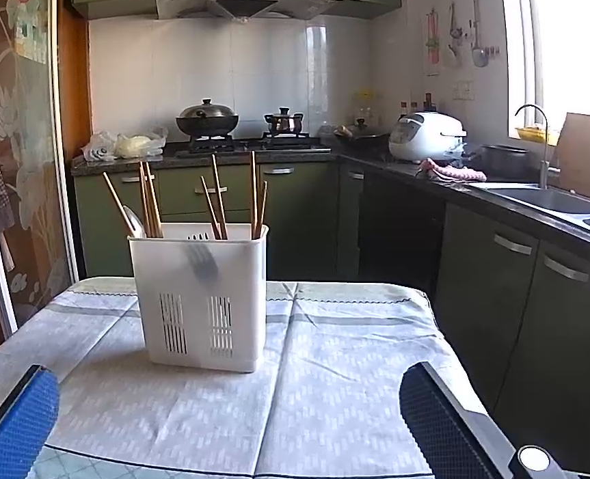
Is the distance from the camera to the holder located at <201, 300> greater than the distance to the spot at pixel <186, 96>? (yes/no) no
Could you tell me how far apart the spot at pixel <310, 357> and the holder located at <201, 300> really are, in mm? 152 millimeters
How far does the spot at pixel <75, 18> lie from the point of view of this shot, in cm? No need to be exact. 183 centimeters
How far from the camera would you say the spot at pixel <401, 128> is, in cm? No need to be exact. 172 centimeters
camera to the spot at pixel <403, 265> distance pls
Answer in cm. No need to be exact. 150 centimeters
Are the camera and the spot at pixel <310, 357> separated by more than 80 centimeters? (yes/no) no
